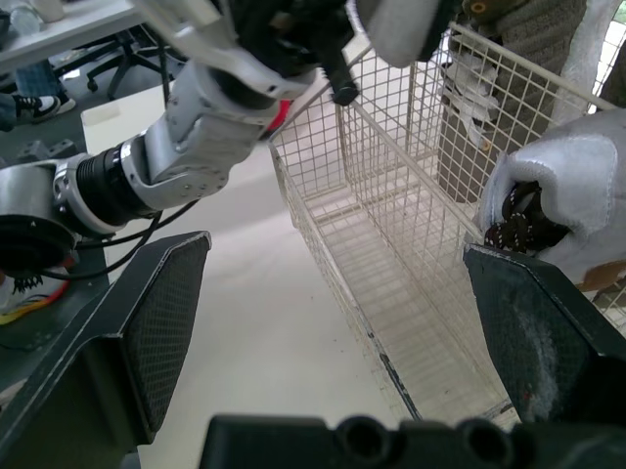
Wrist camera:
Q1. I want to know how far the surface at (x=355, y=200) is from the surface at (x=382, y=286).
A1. The actual distance between the surface at (x=355, y=200) and the surface at (x=382, y=286) is close to 11.1 centimeters.

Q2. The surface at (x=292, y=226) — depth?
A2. The surface at (x=292, y=226) sits 39.6 centimeters from the camera.

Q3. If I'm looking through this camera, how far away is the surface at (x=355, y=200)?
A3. The depth of the surface at (x=355, y=200) is 40.2 centimeters.

